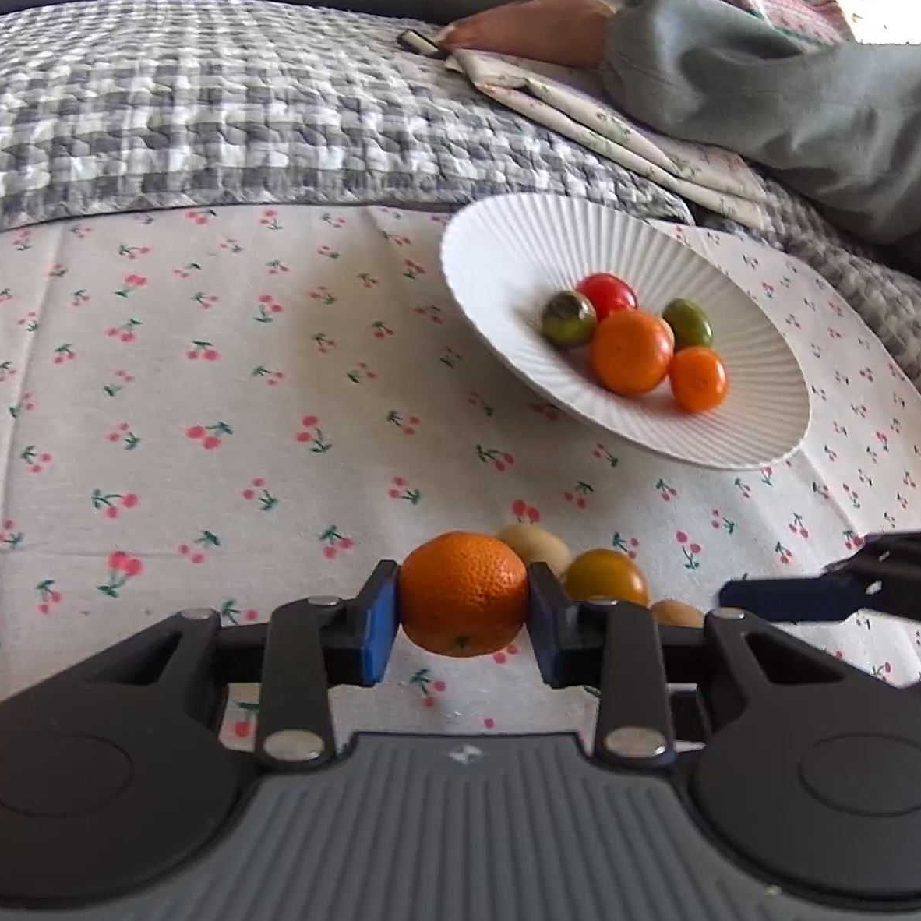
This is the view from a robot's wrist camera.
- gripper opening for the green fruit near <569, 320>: 2.7 cm
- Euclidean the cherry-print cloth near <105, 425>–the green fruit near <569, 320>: 21.7 cm
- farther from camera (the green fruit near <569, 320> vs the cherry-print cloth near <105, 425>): The green fruit
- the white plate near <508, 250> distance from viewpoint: 31.2 cm
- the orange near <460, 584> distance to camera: 13.5 cm
